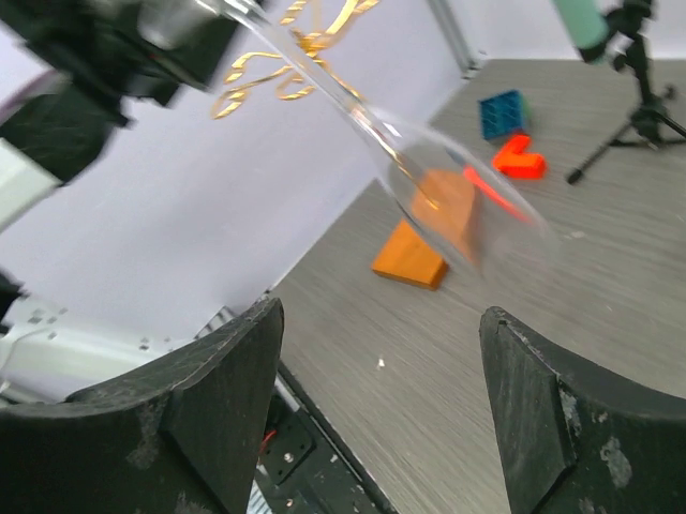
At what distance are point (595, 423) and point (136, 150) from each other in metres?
0.795

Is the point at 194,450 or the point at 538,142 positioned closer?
the point at 194,450

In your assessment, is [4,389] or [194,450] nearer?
[194,450]

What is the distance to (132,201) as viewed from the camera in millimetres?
772

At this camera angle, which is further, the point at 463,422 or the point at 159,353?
the point at 159,353

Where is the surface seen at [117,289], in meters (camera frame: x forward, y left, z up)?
(0.805, 0.372, -0.054)

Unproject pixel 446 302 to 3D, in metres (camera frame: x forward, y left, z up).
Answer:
(0.599, -0.137, -0.060)

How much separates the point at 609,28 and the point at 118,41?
1.375 feet

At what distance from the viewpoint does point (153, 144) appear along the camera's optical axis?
75.8 cm

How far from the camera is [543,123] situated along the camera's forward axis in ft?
2.301

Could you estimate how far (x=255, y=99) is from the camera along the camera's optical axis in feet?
2.664

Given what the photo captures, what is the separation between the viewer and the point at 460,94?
0.896 metres

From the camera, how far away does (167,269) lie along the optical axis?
83.7 centimetres

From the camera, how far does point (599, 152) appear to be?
55.8 cm

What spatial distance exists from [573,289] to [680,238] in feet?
0.399

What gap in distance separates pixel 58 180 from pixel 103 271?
451 millimetres

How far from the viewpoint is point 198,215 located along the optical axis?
0.832 m

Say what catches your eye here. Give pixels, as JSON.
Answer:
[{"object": "rack", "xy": [309, 43]}, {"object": "held glass", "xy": [457, 203]}]
